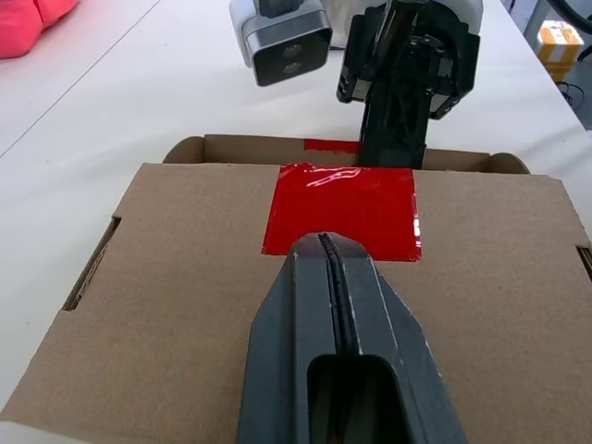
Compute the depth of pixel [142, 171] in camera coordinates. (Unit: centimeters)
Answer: 13.6 centimeters
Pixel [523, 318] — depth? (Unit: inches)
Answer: 3.6 inches
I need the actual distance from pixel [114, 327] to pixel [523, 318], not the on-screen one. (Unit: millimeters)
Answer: 107 millimeters
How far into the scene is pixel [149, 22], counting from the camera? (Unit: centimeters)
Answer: 42.9 centimeters
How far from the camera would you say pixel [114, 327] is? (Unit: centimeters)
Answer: 9.6 centimeters
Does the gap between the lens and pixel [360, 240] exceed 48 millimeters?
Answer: Yep
